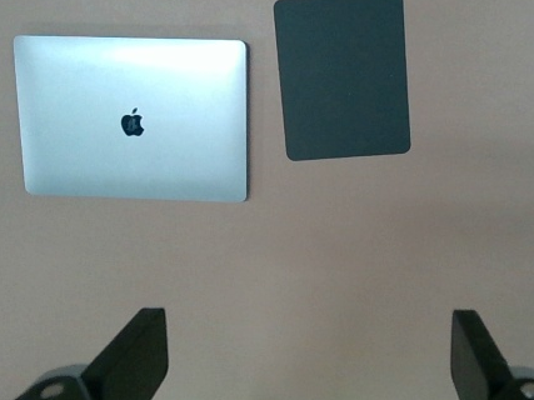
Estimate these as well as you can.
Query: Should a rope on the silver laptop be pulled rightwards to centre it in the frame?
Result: Yes.
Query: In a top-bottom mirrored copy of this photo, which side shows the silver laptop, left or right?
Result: Left.
